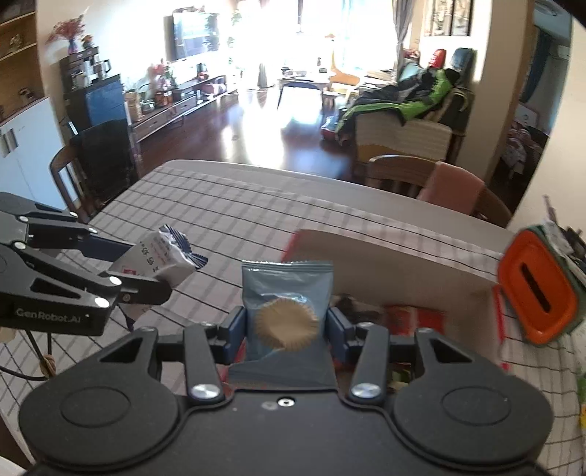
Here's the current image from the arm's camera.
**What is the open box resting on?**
The open box is resting on a table covered with a checked cloth.

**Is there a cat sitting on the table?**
No, there is no cat on the table.

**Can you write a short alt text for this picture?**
A robot workspace on a checked tablecloth, with a clear bag held over an open box and a living area behind.

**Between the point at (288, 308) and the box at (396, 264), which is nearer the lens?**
the point at (288, 308)

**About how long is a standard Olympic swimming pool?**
50 metres

